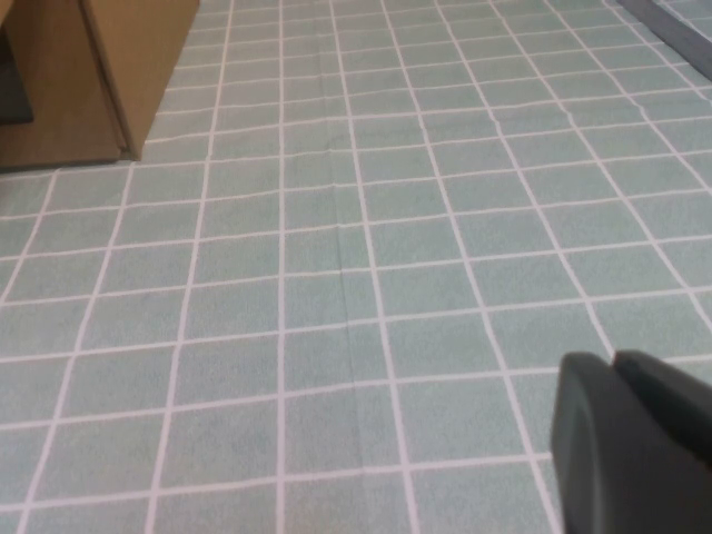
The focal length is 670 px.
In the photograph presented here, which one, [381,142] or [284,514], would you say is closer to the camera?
[284,514]

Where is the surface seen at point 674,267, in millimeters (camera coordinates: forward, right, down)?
(331, 160, -4)

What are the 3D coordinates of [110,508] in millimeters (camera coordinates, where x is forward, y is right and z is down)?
(250, -87, 87)

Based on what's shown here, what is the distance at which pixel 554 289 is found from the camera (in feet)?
1.062

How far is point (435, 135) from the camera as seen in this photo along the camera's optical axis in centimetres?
44.3

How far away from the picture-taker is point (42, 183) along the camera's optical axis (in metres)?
0.431

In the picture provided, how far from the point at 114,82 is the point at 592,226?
28.8 cm

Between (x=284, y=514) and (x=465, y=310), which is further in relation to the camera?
(x=465, y=310)

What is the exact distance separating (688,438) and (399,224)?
0.952 ft

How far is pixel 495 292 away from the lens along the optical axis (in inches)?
12.79

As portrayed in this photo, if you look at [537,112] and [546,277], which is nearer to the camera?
[546,277]

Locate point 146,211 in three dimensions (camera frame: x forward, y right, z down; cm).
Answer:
(39.8, -11.8, -3.7)

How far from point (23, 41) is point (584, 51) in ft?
1.293

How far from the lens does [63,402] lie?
29.1 cm

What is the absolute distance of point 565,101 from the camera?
465mm

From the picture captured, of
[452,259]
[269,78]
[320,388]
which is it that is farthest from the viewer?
[269,78]

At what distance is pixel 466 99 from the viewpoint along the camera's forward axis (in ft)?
1.566

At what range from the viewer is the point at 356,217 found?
37.9 centimetres

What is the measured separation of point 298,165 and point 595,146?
185 millimetres

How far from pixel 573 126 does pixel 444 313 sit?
19.6 cm

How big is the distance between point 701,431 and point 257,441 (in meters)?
0.205

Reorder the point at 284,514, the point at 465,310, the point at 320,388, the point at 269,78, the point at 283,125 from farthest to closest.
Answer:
the point at 269,78
the point at 283,125
the point at 465,310
the point at 320,388
the point at 284,514

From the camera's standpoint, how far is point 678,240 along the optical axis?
347mm
